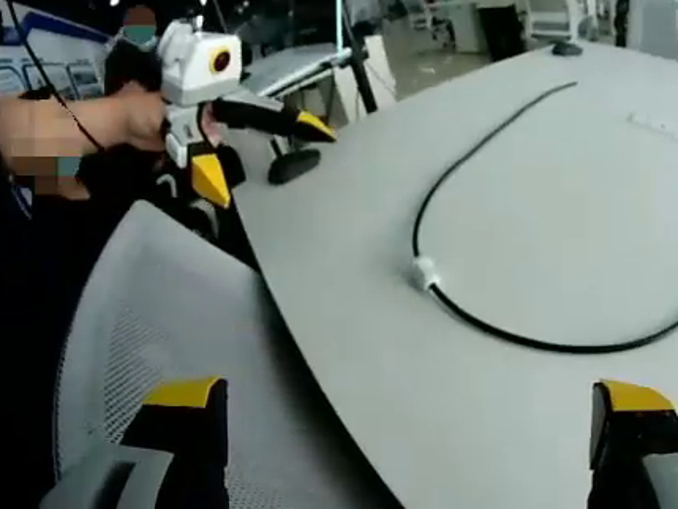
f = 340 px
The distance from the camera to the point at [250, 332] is 0.34 m.
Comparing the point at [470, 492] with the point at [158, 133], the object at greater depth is the point at [158, 133].
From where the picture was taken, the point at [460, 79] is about 0.68 m away.
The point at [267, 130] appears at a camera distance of 0.34 m.
